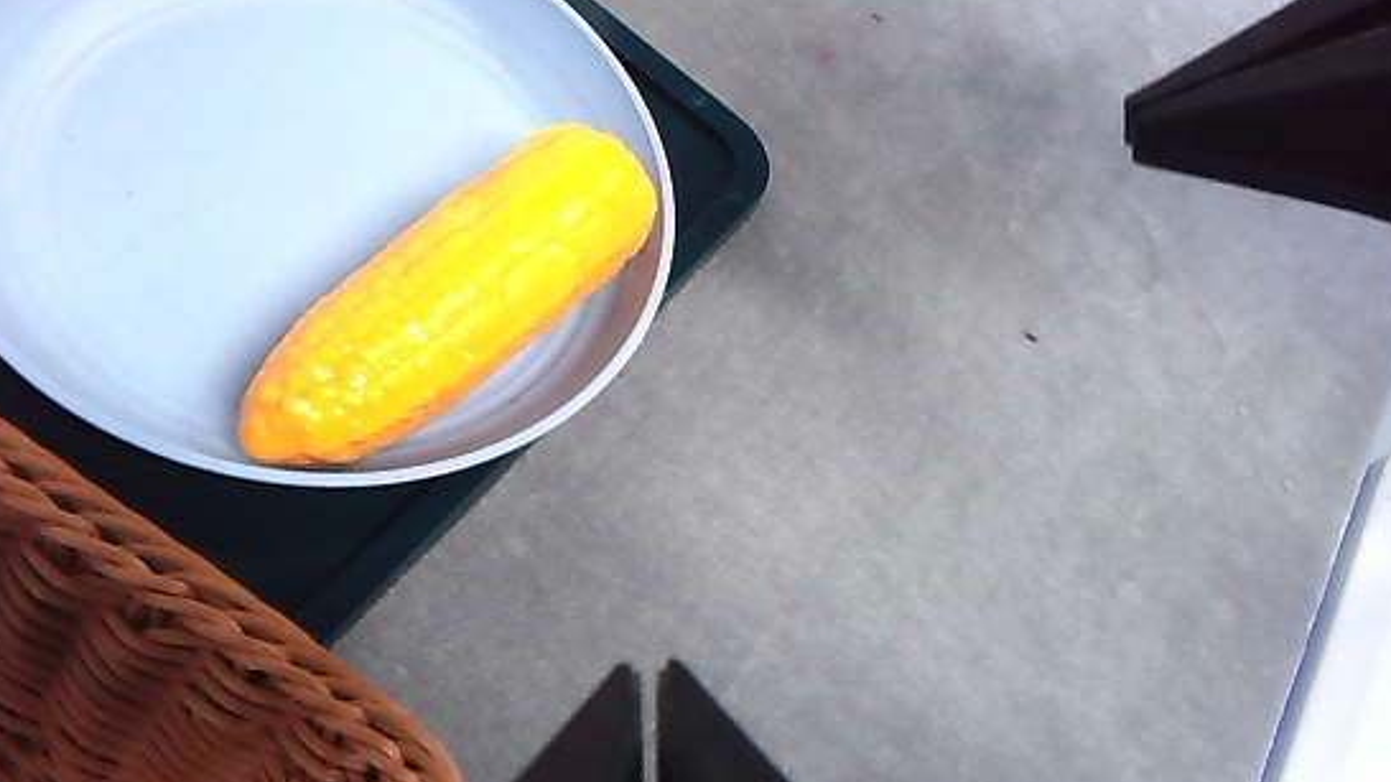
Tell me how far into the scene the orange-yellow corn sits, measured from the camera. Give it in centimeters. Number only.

30.0

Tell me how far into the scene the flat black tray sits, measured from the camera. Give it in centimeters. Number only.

40.5

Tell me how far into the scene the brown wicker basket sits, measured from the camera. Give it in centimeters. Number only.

25.2

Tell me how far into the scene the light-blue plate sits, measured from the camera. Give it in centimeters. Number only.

35.1

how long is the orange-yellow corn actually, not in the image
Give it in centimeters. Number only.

13.7

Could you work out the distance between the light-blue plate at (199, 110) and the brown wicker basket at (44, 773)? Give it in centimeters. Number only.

19.7

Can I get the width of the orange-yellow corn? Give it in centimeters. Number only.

4.5

